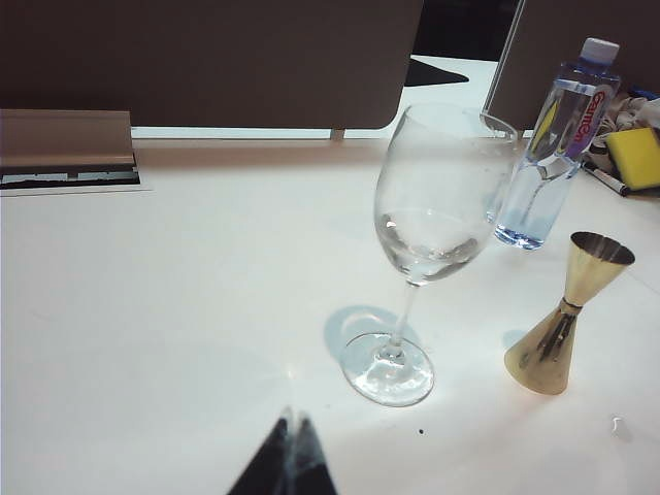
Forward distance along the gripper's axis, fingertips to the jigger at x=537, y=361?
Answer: About 220 mm.
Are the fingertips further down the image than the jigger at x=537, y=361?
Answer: Yes.
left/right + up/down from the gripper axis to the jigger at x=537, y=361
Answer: Move 165 mm right and 180 mm down.
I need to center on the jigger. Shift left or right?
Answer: Right, I think.
